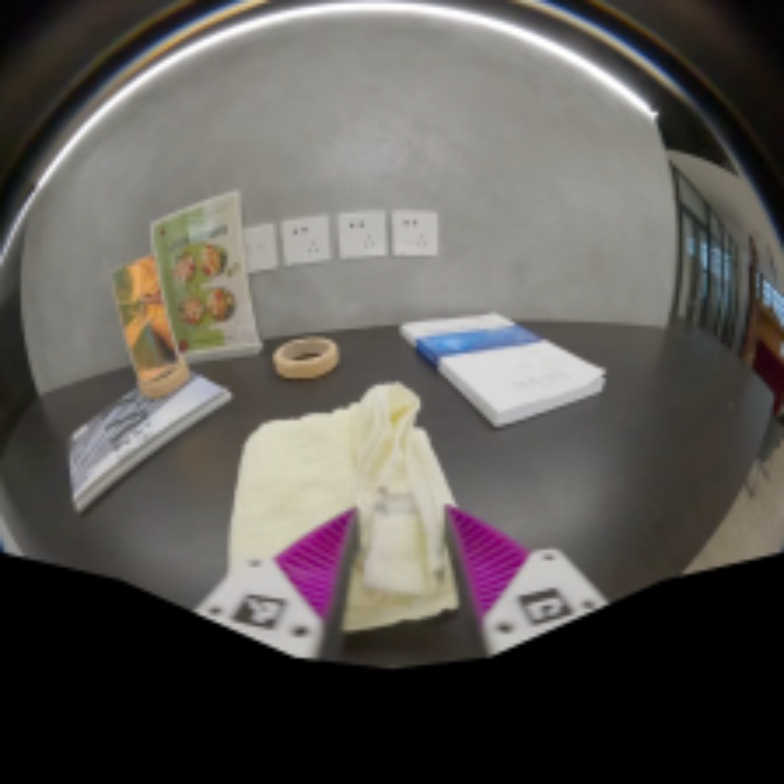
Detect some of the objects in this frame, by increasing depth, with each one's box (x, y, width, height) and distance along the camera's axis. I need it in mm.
- white book: [406, 315, 200, 112], 388 mm
- green booklet: [150, 192, 112, 172], 427 mm
- white wall socket: [245, 224, 35, 49], 489 mm
- tape roll: [273, 336, 67, 42], 497 mm
- white wall socket: [280, 217, 52, 49], 504 mm
- white wall socket: [340, 210, 48, 49], 518 mm
- white wall socket: [392, 210, 46, 46], 527 mm

